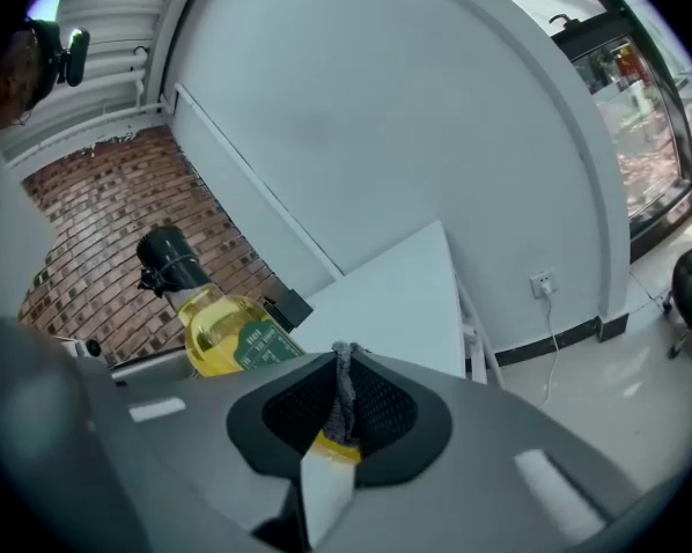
### Which is nearer to the camera, would you say: pixel x=343, y=326 or pixel x=314, y=362?
Pixel x=314, y=362.

### distance from camera to the thin grey cloth at x=344, y=385?
Around 0.097 m.

### I want to know how far the bottle at x=220, y=330 is from the camera.
Around 0.077 m.

### what's the real distance the thin grey cloth at x=344, y=385 to the bottle at x=220, y=330
Around 0.077 m.

### How much deeper does pixel x=278, y=193 sit in the image than pixel x=429, y=154?
Around 0.278 m.

### depth from camera for pixel x=199, y=279
Around 0.083 m.

### How far is pixel x=350, y=304 from me, looking through this camera?
Around 0.381 m.

### Depth estimate for pixel x=344, y=216, please.
Around 0.546 m.

